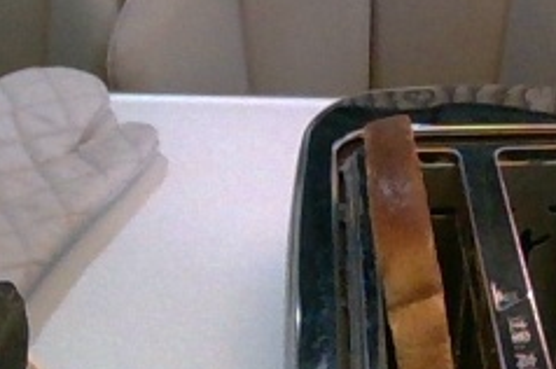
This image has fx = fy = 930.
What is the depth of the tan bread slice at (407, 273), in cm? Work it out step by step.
Real size: about 1.9 cm
Edges: (382, 278), (437, 269)
Size in pixels = sqrt((437 - 382)^2 + (278 - 269)^2) = 56 px
Distance from the camera = focal length * real size / size in pixels = 930 * 1.9 / 56 = 31.6 cm
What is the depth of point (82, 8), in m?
0.889
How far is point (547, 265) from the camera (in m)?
0.427
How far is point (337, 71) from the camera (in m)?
0.944
